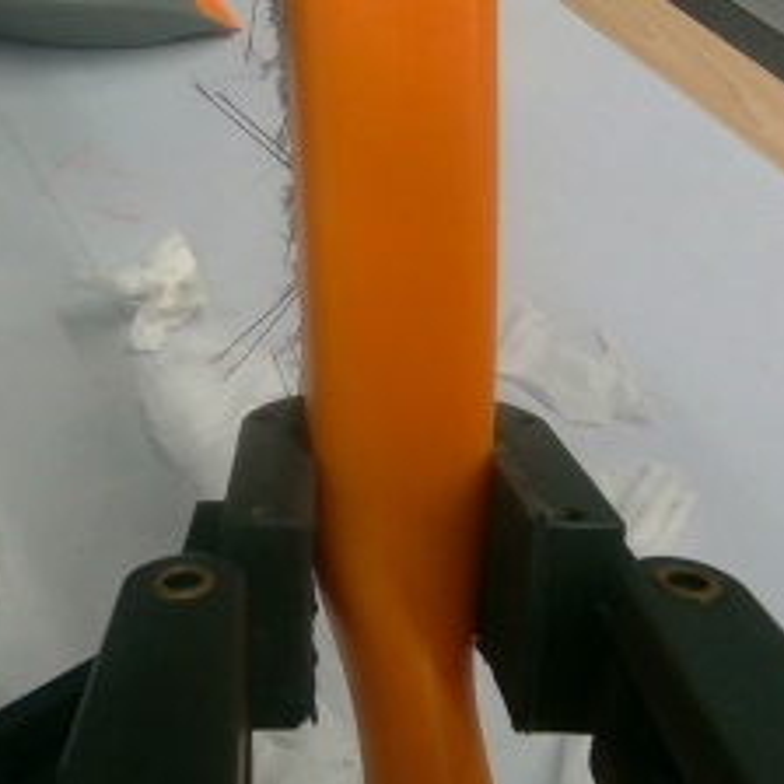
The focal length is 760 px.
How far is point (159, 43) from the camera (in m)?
0.36
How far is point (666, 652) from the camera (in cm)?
6.2
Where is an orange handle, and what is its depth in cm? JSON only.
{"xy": [390, 57], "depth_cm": 7.7}
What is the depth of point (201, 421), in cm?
24.5
